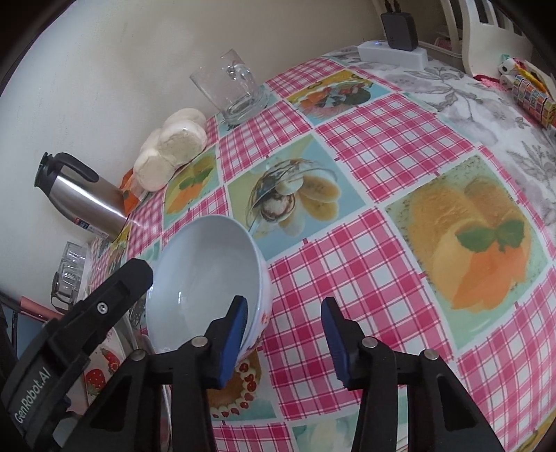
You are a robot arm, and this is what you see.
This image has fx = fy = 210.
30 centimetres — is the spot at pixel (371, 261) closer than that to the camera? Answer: yes
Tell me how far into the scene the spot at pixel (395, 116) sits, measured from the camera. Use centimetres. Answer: Estimated at 17.1 centimetres.
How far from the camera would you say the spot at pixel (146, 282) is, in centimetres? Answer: Close to 9.6 centimetres.
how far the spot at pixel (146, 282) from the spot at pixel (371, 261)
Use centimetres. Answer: 13.9 centimetres
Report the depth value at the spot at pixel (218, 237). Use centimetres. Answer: Estimated at 15.2 centimetres.
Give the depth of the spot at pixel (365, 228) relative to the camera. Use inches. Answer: Estimated at 5.8 inches.
